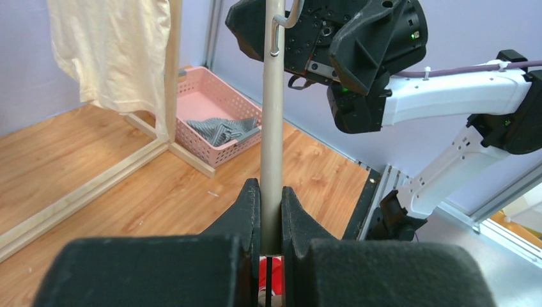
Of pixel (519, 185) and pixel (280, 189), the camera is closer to pixel (280, 189).
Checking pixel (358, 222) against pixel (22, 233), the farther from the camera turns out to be pixel (358, 222).
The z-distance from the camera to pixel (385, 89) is 34.1 cm.
